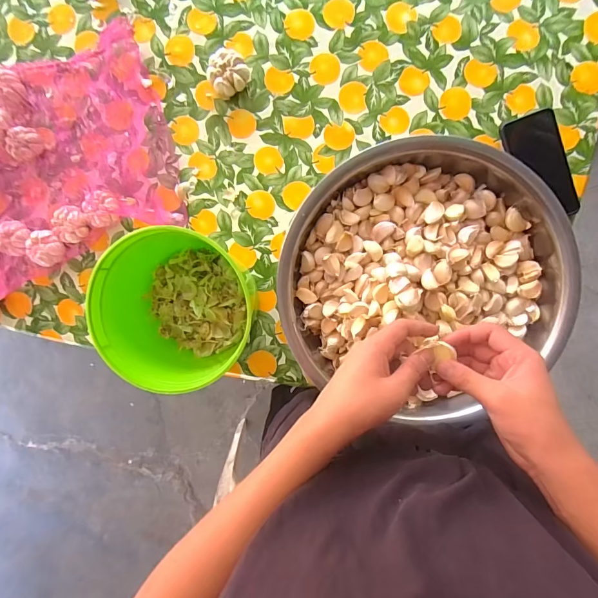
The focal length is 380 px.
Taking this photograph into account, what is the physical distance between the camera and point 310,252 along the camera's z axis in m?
0.543

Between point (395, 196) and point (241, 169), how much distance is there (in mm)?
257

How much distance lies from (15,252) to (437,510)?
0.711 m

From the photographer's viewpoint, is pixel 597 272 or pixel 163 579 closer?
pixel 163 579

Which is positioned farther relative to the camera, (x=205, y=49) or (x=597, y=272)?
(x=597, y=272)

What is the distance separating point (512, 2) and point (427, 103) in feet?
0.603

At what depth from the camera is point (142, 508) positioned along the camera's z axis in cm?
143.5

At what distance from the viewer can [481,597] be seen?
0.731ft

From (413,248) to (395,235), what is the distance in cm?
3.1

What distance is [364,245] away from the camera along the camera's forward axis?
0.526 meters

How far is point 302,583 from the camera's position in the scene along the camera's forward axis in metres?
0.235

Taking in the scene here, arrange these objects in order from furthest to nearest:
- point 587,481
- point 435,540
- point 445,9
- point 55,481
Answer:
point 55,481 > point 445,9 > point 587,481 > point 435,540

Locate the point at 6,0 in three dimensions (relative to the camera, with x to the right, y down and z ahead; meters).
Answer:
(-0.483, -0.493, 0.636)

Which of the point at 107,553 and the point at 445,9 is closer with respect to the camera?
the point at 445,9

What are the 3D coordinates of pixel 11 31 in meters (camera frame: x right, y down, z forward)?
(-0.476, -0.444, 0.638)

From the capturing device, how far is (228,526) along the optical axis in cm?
33.8

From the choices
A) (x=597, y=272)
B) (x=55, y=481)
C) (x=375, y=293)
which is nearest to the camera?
(x=375, y=293)

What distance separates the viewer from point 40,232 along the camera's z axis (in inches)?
24.57

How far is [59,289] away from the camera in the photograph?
665 millimetres

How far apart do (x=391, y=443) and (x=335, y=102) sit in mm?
506

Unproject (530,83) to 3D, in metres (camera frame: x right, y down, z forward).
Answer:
(0.349, -0.325, 0.581)

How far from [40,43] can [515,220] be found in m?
0.794

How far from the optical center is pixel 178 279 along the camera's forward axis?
2.001 ft
